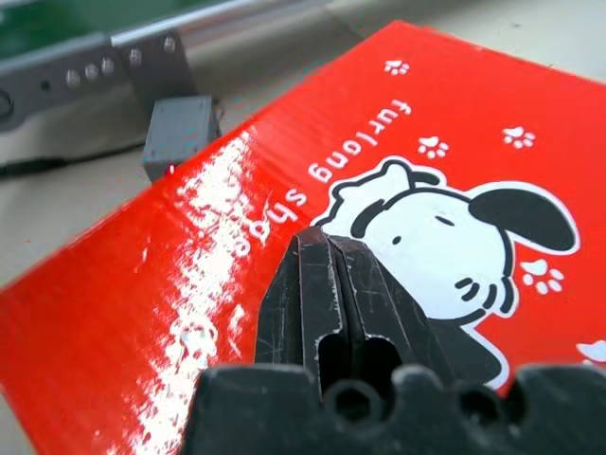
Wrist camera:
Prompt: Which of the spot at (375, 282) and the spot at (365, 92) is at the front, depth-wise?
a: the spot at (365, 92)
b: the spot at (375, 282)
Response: b

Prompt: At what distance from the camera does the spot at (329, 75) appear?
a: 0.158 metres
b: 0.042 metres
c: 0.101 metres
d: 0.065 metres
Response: a

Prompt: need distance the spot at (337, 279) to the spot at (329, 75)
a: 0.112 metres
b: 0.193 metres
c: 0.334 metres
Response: a

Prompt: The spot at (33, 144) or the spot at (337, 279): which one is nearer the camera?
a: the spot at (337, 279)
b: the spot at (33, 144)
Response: a

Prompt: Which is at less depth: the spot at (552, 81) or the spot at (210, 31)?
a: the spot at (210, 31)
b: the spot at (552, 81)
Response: b

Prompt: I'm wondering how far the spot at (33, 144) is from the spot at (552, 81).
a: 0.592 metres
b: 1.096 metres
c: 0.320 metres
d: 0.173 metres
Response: c

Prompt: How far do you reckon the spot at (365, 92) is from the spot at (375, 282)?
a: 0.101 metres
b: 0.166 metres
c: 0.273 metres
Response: a

